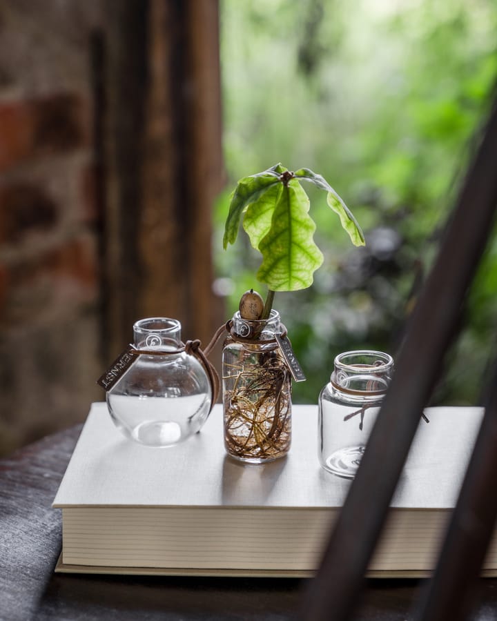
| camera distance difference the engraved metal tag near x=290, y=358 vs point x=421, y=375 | 30.2 cm |
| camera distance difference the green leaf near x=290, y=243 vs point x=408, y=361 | 27.0 cm |
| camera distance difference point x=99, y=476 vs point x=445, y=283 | 27.9 cm |
